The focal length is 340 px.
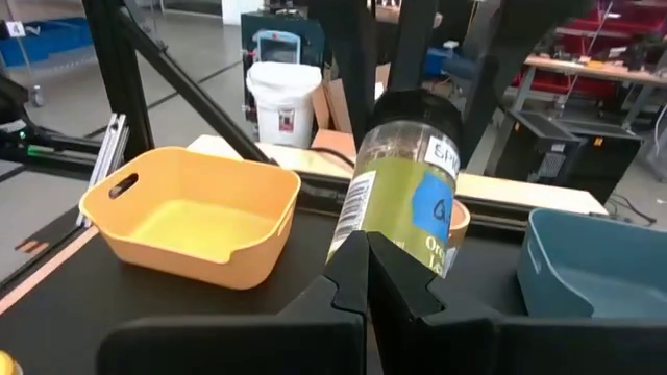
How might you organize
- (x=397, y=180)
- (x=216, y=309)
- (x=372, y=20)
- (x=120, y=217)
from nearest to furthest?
(x=397, y=180)
(x=372, y=20)
(x=216, y=309)
(x=120, y=217)

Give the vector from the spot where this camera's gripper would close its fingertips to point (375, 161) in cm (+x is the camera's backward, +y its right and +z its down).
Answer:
(-2.5, 0.6, -2.9)

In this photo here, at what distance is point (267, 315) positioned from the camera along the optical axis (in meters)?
0.332

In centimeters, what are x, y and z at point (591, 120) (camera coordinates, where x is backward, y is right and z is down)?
(-329.8, 253.7, -67.2)

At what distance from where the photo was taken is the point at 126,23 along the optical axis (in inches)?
14.99

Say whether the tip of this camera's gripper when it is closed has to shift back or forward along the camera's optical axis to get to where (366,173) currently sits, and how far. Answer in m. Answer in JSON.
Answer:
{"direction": "forward", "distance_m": 0.026}

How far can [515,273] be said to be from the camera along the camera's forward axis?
40.9cm

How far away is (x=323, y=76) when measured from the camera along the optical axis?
2222 mm

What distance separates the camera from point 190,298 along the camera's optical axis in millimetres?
339

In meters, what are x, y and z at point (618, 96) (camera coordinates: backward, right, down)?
(-3.307, 2.814, -0.912)

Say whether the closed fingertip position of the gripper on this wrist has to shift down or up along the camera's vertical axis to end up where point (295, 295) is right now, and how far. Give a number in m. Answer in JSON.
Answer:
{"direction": "down", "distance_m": 0.094}

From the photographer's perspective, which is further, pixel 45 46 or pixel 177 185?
pixel 45 46

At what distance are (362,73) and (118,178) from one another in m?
0.342

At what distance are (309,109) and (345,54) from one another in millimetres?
2015

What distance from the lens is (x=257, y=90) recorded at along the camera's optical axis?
2083 millimetres

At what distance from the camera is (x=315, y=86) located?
204.9cm

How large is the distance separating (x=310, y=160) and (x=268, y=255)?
27.7cm

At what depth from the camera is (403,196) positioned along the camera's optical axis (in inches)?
4.78

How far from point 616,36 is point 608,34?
0.258 feet

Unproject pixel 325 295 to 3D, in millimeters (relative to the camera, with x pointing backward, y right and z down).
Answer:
(-65, -2, 21)

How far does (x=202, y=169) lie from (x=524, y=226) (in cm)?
44.5

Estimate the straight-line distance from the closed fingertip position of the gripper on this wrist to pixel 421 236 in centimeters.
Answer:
2.0

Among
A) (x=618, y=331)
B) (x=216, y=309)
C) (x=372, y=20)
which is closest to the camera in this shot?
(x=618, y=331)

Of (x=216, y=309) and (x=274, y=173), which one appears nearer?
(x=216, y=309)

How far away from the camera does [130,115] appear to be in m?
0.448

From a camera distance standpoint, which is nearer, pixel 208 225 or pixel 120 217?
pixel 120 217

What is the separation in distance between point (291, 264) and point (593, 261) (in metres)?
0.364
